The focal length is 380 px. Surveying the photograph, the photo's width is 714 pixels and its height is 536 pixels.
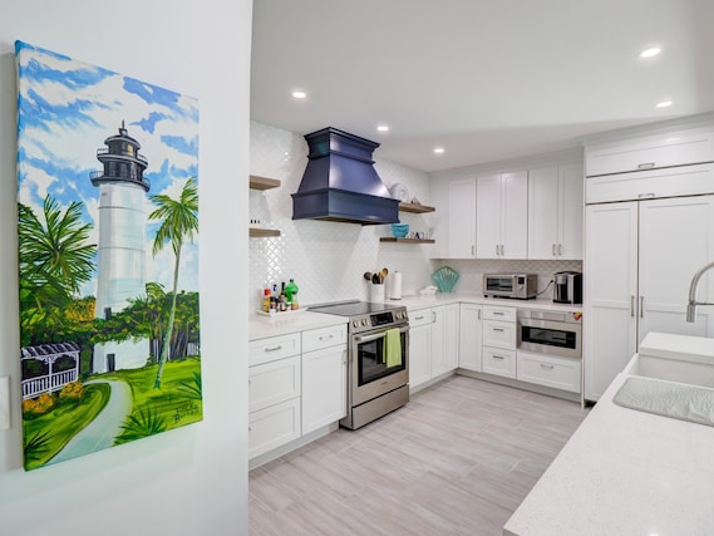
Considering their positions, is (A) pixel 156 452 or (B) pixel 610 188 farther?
(B) pixel 610 188

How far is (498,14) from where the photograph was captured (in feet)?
5.83

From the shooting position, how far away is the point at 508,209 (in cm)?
443

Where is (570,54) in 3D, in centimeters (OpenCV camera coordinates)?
(122, -121, 211)

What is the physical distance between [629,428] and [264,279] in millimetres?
2775

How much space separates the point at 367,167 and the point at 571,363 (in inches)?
113

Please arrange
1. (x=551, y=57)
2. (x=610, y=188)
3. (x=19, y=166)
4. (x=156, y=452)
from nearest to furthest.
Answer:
(x=19, y=166) → (x=156, y=452) → (x=551, y=57) → (x=610, y=188)

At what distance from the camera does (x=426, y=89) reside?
2603 millimetres

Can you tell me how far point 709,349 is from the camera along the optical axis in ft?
6.64

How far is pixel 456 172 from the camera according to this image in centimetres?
492

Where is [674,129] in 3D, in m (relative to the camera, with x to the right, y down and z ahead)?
(2.70, -1.17, 3.12)

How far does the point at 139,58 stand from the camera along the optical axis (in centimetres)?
105

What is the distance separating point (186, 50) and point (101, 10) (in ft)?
0.70

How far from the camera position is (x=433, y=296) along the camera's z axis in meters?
4.71

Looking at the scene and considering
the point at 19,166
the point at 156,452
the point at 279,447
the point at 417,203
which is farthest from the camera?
the point at 417,203

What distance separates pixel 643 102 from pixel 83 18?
3.38m

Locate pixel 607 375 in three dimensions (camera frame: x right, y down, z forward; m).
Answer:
(2.40, 1.03, 3.53)

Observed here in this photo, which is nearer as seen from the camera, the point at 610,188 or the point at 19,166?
the point at 19,166

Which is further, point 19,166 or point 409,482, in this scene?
point 409,482

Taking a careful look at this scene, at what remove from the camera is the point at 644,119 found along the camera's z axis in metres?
3.10

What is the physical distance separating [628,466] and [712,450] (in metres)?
0.30

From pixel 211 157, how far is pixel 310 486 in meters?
2.18

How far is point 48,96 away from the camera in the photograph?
0.89 m
